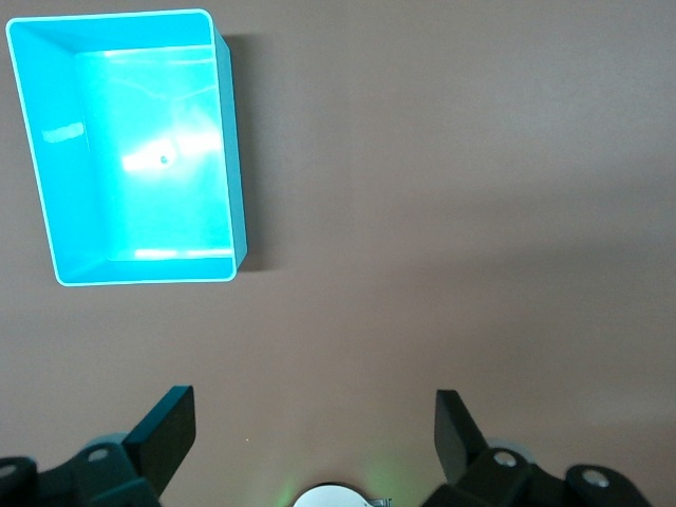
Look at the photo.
Checking: how far is the surface at (627, 60) from my camera right now (mm)? Answer: 553 mm.
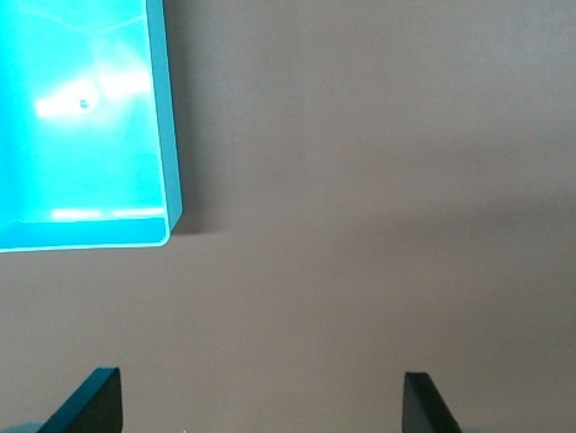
Checking: how far is the surface at (362, 308) from my camera right now (mm)? Answer: 644 mm.
